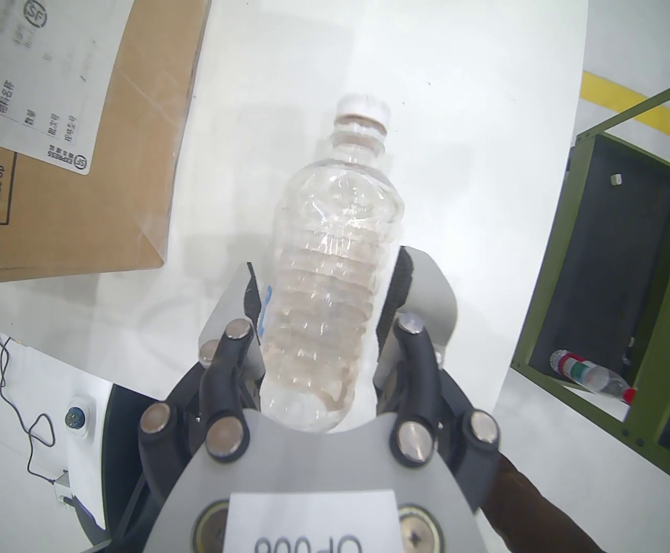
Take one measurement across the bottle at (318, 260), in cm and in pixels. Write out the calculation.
True size: about 4.5 cm
Edges: (274, 254), (380, 269)
Apparent size = sqrt((380 - 274)^2 + (269 - 254)^2) = 107 px
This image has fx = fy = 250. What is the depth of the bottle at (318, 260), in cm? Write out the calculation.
Distance = focal length * true size / apparent size = 250 * 4.5 / 107 = 10.5 cm
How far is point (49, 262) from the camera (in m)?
0.11
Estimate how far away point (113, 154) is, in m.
0.14
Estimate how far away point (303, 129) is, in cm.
18.6
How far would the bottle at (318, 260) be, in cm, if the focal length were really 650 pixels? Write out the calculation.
Distance = focal length * true size / apparent size = 650 * 4.5 / 107 = 27.3 cm
